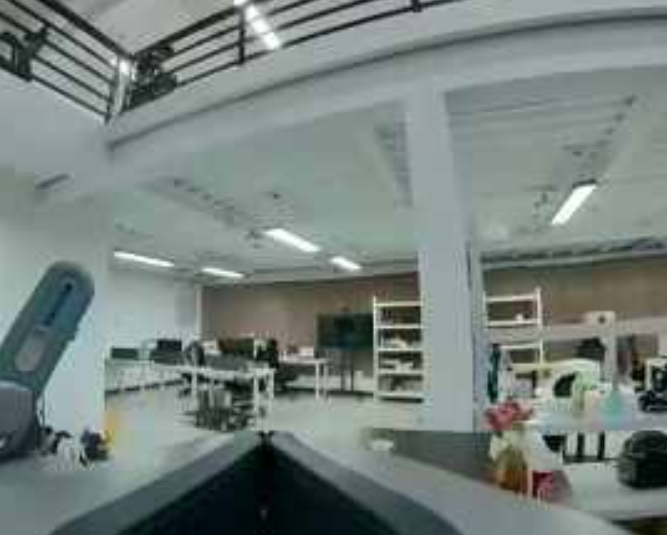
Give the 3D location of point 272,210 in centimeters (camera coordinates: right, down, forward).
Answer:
(-70.5, -67.3, 431.3)

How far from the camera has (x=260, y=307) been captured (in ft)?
21.467

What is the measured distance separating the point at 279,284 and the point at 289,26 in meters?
4.831

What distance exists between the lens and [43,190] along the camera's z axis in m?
3.009

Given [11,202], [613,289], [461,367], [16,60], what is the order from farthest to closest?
[613,289] → [11,202] → [16,60] → [461,367]

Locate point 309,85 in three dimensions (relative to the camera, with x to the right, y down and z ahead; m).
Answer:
(-0.113, -1.016, 1.975)

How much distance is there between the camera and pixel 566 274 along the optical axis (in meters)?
5.657

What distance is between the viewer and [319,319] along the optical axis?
20.880ft

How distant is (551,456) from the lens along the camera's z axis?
77.3 cm

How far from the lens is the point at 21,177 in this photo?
280.5 centimetres

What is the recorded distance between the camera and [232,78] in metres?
2.058

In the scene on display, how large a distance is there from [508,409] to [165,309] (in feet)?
19.236

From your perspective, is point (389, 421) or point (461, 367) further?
point (389, 421)

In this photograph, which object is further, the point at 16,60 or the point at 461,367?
the point at 16,60

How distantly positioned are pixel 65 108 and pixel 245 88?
1.411 metres

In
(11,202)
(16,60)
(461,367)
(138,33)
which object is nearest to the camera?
(461,367)

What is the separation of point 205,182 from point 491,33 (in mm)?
2678

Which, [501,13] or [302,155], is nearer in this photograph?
[501,13]

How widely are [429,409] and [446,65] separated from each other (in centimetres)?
162.6

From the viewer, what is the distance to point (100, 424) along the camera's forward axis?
3525 mm

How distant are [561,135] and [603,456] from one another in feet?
9.785

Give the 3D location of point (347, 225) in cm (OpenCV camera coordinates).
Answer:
(18.6, -55.9, 496.4)

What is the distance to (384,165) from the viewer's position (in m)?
2.763
